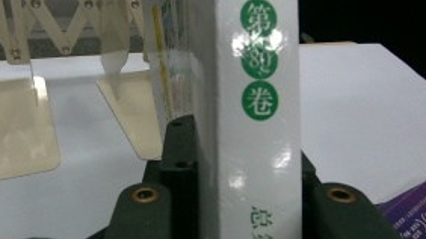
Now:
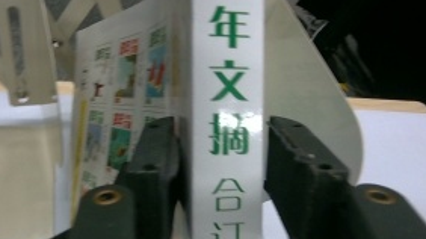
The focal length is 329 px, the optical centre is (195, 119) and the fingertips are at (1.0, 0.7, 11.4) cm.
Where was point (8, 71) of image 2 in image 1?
[3, 30]
